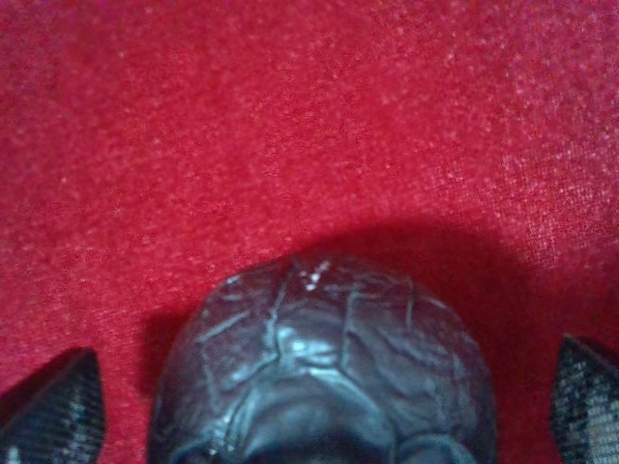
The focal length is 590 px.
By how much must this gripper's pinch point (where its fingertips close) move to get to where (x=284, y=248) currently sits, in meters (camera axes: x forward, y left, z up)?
(0.015, 0.009, 0.026)

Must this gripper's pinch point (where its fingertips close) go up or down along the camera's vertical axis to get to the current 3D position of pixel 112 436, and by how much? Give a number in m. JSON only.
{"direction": "down", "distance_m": 0.021}

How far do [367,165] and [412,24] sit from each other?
0.101ft

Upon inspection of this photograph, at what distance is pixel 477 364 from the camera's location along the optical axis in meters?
0.099

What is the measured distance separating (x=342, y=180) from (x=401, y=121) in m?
0.018

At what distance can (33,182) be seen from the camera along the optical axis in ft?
0.440

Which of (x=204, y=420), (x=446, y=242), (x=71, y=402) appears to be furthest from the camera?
(x=446, y=242)

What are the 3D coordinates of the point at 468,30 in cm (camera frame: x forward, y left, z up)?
(12.4, -3.3, 4.2)

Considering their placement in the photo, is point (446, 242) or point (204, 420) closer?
point (204, 420)

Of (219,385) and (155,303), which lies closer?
(219,385)

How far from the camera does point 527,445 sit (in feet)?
0.469

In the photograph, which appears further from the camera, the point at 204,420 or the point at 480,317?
the point at 480,317

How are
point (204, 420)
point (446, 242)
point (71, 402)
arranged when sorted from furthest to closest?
point (446, 242) > point (71, 402) > point (204, 420)

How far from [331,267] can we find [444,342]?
0.071ft

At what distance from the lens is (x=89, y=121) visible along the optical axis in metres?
0.131

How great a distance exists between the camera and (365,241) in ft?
0.440

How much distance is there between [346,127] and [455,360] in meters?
0.058

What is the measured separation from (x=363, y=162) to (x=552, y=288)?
52 millimetres

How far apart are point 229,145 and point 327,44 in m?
0.030

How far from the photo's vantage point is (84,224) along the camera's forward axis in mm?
136

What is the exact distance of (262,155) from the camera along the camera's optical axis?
13.1cm

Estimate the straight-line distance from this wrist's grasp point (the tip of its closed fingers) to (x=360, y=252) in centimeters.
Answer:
3.0

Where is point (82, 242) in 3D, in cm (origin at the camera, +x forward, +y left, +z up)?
(13.7, 5.3, -0.2)

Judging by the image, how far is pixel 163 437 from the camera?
0.308 ft

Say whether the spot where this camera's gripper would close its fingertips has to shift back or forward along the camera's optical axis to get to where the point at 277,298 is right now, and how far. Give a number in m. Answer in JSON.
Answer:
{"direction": "back", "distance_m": 0.027}

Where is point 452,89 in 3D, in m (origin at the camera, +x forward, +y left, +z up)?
(0.126, -0.030, 0.031)

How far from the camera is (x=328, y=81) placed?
0.417 feet
